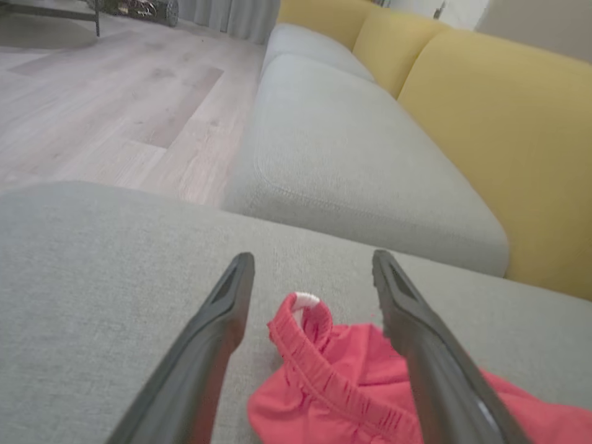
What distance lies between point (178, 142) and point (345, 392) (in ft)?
3.839

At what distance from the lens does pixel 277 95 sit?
81.3 centimetres

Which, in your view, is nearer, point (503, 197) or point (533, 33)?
point (503, 197)

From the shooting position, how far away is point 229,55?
8.057 ft

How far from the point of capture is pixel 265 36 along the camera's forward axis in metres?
3.171

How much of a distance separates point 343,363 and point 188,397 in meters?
0.151

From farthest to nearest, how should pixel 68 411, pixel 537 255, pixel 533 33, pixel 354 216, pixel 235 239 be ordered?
pixel 533 33
pixel 537 255
pixel 354 216
pixel 235 239
pixel 68 411

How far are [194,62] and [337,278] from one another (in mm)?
2163

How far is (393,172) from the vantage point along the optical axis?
22.91 inches

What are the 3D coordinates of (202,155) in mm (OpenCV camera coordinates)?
(-338, -239, 1128)

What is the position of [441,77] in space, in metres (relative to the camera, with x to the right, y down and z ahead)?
(0.526, -0.524, 1.079)

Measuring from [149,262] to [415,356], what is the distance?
23.6 cm

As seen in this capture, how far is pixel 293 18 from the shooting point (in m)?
2.386

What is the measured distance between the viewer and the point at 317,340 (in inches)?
7.84

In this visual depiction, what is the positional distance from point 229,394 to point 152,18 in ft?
10.385

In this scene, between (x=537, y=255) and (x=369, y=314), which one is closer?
(x=369, y=314)

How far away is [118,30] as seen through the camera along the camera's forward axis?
2092 mm

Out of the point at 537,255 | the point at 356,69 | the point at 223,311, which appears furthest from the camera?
the point at 356,69

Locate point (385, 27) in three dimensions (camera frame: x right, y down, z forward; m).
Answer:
(0.520, -1.132, 1.762)

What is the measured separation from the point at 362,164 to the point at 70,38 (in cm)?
199.3

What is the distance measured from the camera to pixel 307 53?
147.8 centimetres

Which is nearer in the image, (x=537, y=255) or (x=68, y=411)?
(x=68, y=411)

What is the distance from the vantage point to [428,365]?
63mm
